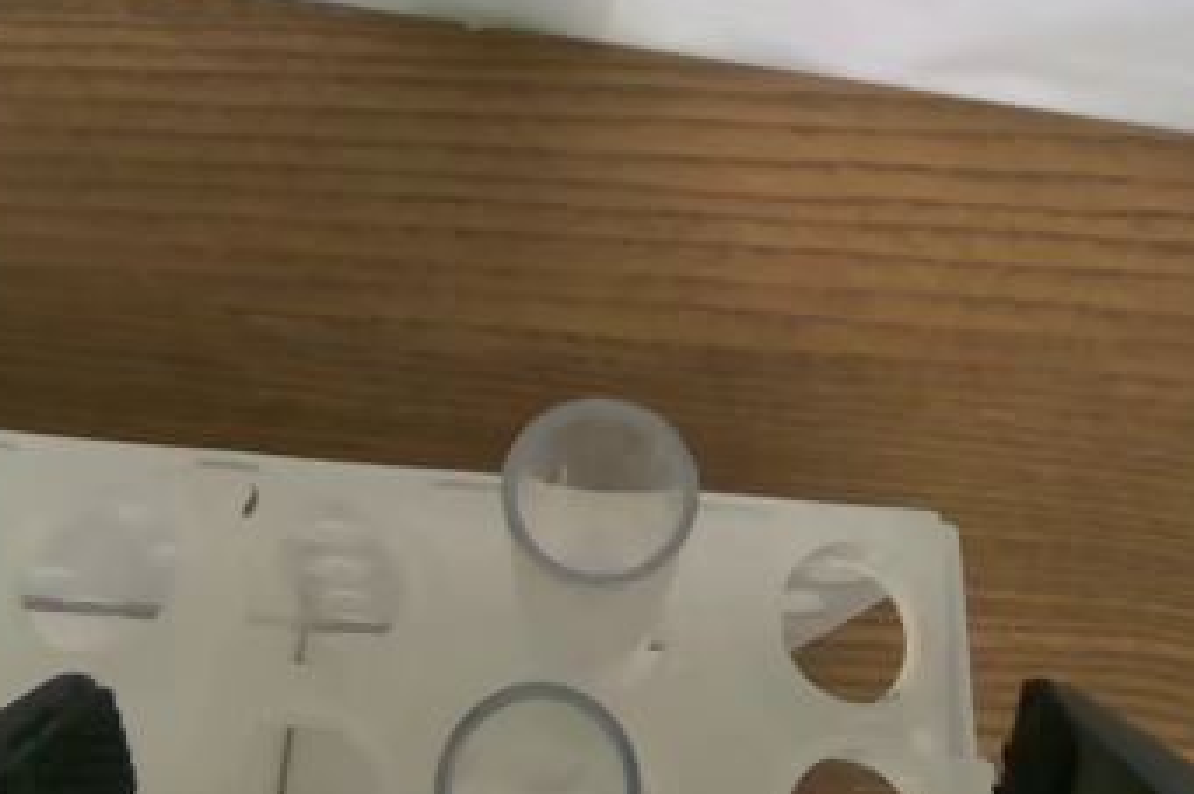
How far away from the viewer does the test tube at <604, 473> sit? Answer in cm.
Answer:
Around 14.3 cm
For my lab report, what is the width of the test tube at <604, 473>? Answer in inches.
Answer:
Around 0.9 in
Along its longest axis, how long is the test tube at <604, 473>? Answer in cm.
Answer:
Around 3.1 cm
